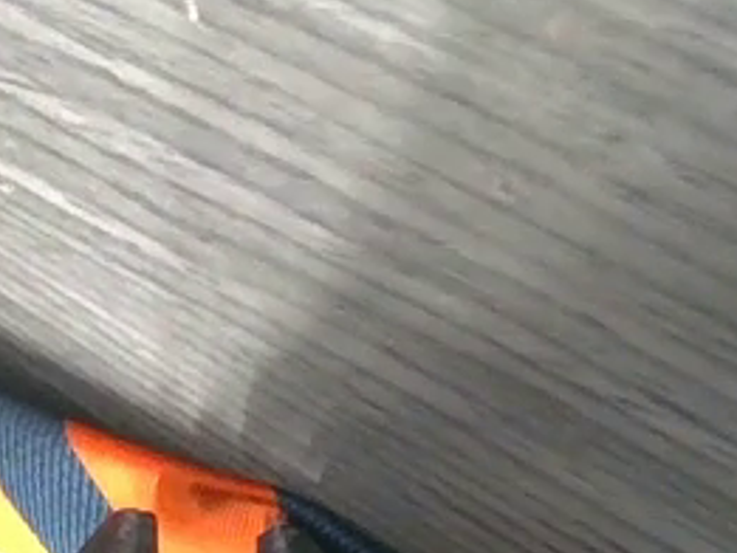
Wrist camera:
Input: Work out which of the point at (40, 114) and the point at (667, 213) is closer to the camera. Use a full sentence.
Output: Of the point at (40, 114) and the point at (667, 213), nearest the camera position is the point at (667, 213).
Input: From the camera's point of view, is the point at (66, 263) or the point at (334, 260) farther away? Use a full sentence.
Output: Between the point at (66, 263) and the point at (334, 260), the one that lies farther from the camera is the point at (66, 263).
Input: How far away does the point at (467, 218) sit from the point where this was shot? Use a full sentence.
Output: Relative to the camera, the point at (467, 218) sits at a depth of 11.5 centimetres.
